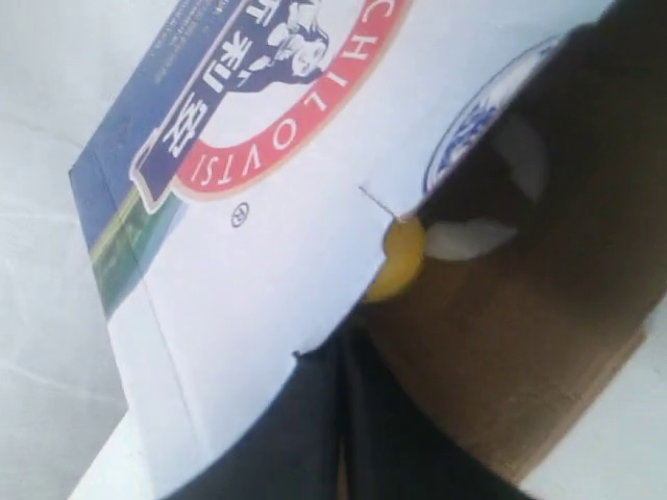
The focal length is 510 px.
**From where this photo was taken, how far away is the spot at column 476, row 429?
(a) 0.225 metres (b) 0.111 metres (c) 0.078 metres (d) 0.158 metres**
a

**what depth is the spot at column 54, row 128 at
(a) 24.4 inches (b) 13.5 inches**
b

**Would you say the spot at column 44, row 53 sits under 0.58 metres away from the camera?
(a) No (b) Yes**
b

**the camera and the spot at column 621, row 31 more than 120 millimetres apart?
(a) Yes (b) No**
a

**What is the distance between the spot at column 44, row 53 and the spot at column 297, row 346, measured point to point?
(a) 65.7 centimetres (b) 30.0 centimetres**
b

